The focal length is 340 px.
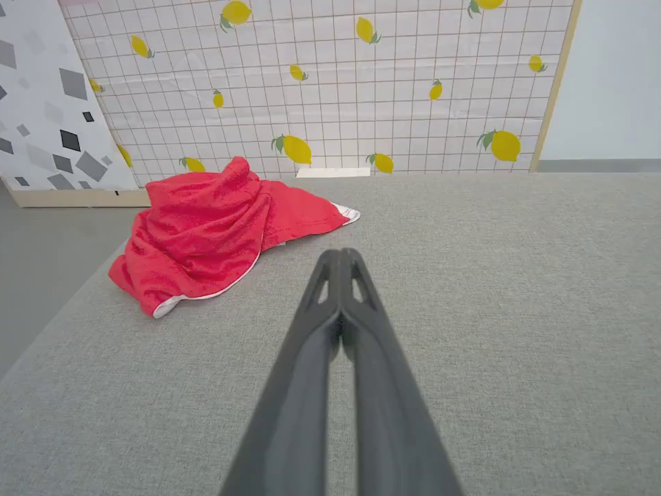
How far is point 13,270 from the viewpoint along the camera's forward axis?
100.1 centimetres

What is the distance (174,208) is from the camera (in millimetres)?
311

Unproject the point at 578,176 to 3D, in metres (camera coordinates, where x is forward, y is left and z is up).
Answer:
(0.444, -0.334, 0.096)

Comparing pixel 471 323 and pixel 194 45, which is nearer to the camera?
pixel 471 323

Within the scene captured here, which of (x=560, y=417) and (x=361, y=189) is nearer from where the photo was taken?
(x=560, y=417)

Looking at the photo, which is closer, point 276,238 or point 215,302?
point 215,302

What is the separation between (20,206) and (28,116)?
0.512m

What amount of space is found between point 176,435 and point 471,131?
933mm

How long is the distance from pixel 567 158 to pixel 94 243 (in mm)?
1548

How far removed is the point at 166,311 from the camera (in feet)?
0.990

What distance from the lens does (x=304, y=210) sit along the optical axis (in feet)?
1.206

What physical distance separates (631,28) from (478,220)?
36.49 inches

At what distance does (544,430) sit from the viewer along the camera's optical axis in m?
0.207

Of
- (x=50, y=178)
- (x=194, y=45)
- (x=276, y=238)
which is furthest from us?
(x=50, y=178)

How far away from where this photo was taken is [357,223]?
38.0 cm

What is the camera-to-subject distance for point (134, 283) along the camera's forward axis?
0.289 meters

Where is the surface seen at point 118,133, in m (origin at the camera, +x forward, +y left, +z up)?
(1.007, 0.660, 0.355)

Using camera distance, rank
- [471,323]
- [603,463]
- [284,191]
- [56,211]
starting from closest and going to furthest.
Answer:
[603,463] < [471,323] < [284,191] < [56,211]

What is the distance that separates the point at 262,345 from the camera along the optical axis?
0.882ft

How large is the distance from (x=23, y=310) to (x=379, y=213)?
3.348ft

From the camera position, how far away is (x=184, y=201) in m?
0.308

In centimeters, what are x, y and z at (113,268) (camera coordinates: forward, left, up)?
(32.0, 21.0, -1.9)

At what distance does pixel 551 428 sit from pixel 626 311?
125 mm
